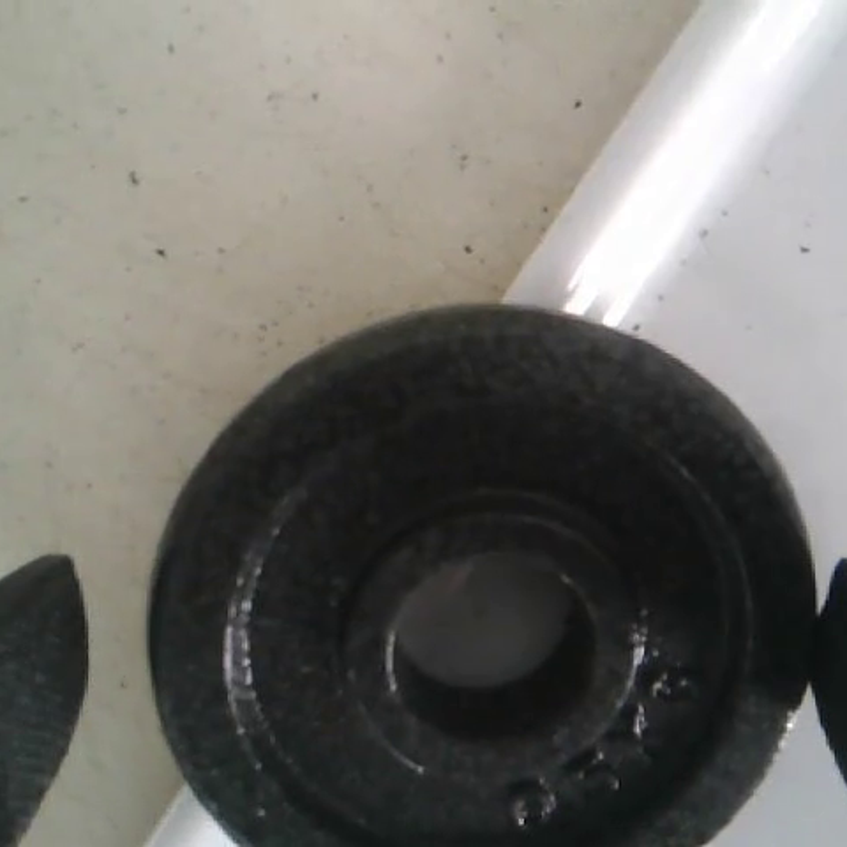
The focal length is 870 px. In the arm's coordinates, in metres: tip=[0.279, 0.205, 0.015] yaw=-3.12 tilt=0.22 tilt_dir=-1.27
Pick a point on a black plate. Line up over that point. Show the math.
Black plate: at (480, 602)
Where the gripper would land: (457, 595)
Error right in the picture ≈ 0.004 m
Error up in the picture ≈ -0.002 m
Picture right, in the arm's axes = (cos(yaw), sin(yaw)) = (cos(-3.12), sin(-3.12)) = (-1.000, -0.022)
Picture up, in the arm's axes = (-sin(yaw), cos(yaw)) = (0.022, -1.000)
Move = error right * picture right + error up * picture up = 0.004 * (-1.000, -0.022) + (-0.002) * (0.022, -1.000) = (-0.004, 0.002) m
Target = tip + move = (0.279, 0.205) + (-0.004, 0.002) = (0.275, 0.207) m
Length of the move = sqrt((-0.004)^2 + 0.002^2) = 0.004 m
Already lined up (within 0.02 m)? 0.004 < 0.02, so yes
